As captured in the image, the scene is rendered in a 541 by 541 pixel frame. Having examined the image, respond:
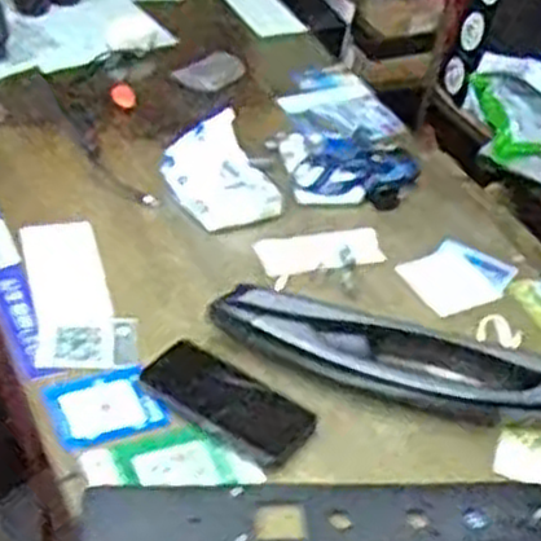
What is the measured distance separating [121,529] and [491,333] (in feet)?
1.370

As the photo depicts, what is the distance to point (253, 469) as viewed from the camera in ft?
2.784

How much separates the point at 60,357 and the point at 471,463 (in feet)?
1.348

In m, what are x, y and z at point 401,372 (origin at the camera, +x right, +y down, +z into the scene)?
(0.127, 0.099, 0.934)

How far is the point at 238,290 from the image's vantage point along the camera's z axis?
0.947m

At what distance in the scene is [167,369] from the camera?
37.23 inches

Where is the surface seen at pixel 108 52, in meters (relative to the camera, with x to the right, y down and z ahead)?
(-0.249, -0.328, 1.524)

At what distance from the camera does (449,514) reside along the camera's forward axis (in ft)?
2.730

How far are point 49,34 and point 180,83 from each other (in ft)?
0.903

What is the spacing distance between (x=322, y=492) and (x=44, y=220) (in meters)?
0.497

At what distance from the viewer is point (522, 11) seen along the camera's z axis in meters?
2.158

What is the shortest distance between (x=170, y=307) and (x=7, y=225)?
24.5 centimetres

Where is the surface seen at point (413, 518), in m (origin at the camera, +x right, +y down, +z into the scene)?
(0.124, 0.215, 0.823)

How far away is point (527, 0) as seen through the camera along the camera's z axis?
7.093 ft

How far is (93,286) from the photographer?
1018mm

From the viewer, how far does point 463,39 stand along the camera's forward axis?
2.340 m

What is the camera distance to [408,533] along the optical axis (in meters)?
0.808

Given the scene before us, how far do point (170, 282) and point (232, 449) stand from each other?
248mm
